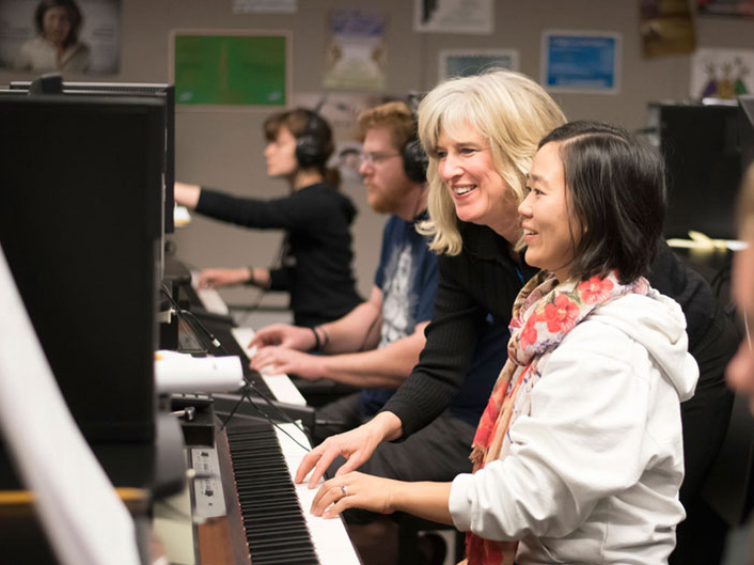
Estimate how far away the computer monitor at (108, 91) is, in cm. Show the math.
Edges: (13, 82), (180, 206)
Physical size ~ 36.0 cm
Size in pixels = sqrt((180 - 13)**2 + (206 - 82)**2) = 208 px
Focal length ~ 1180 px
Distance from the camera = focal length * physical size / size in pixels = 1180 * 36.0 / 208 = 204.2 cm
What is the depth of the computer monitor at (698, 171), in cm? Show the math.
Edges: (714, 104), (714, 237)
Physical size ~ 36.0 cm
Size in pixels = 237 - 104 = 133 px
Distance from the camera = focal length * physical size / size in pixels = 1180 * 36.0 / 133 = 319.4 cm
